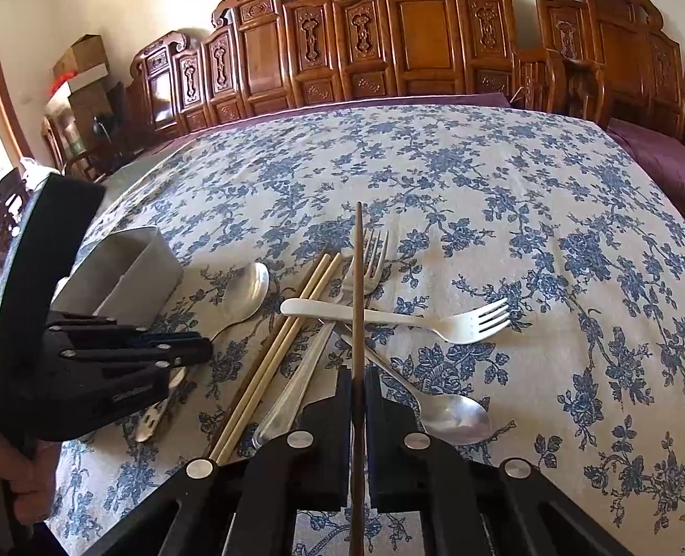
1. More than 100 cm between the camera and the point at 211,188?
No.
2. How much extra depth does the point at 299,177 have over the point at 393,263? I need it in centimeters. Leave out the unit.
14.9
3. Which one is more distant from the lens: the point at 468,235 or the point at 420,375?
point at 468,235
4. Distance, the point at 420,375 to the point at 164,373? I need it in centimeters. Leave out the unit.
13.9
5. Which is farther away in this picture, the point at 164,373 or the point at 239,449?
point at 239,449
